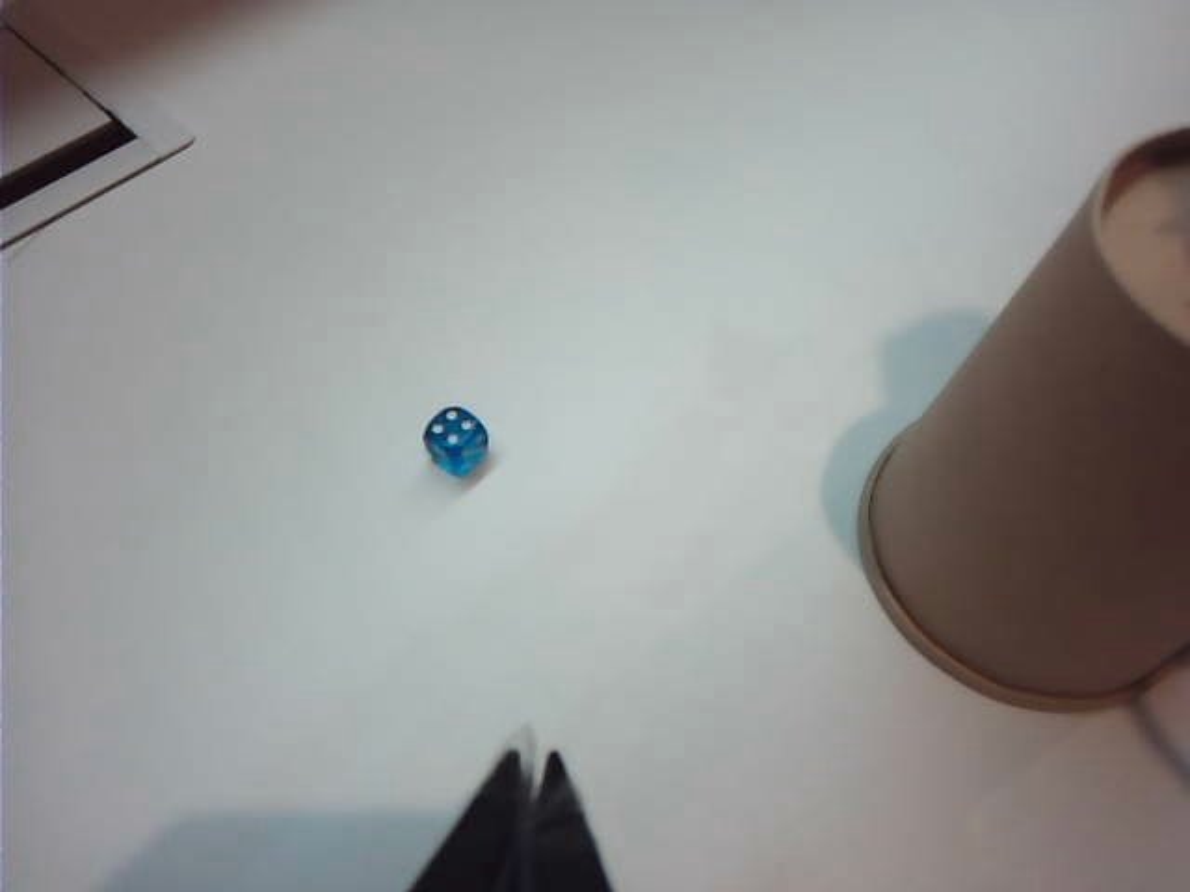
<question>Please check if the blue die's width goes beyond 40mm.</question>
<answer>no</answer>
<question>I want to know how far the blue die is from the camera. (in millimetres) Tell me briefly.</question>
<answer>Somewhere near 199mm.</answer>
